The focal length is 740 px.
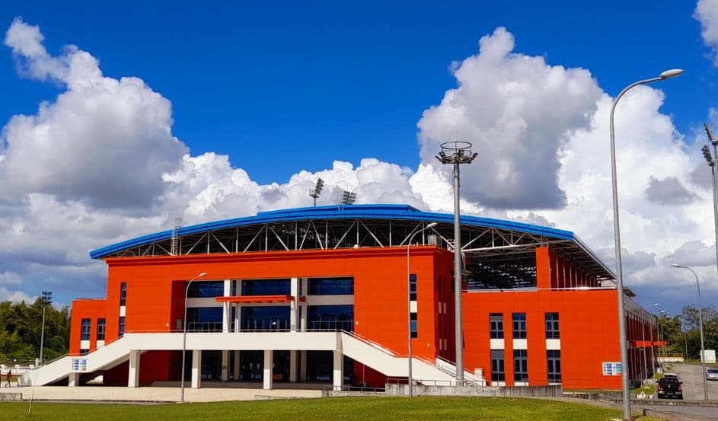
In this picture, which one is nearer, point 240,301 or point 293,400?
point 293,400

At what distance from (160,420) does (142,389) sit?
3009 centimetres

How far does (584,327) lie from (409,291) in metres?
12.8

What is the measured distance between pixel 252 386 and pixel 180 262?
39.3 ft

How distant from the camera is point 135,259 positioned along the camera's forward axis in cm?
6385

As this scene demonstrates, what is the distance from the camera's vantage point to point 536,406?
31881 mm

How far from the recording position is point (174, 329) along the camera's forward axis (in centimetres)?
6239

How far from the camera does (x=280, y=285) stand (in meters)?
61.1

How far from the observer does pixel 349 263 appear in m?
57.5

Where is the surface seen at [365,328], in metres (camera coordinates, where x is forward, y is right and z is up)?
(56.26, 0.46, -8.93)

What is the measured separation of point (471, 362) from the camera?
184ft

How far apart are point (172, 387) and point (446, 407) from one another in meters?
34.7

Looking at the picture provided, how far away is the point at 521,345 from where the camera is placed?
181ft

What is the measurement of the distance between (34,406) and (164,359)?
1983cm

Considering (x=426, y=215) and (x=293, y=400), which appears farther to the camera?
(x=426, y=215)

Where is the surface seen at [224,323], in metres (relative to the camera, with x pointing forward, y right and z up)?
(61.14, -11.05, -9.31)

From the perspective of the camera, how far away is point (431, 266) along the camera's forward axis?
5523cm

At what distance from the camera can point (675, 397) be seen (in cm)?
5084

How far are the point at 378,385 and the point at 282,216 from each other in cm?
1563

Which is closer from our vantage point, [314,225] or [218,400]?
[218,400]

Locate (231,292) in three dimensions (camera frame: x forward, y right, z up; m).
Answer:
(60.95, -10.46, -6.73)
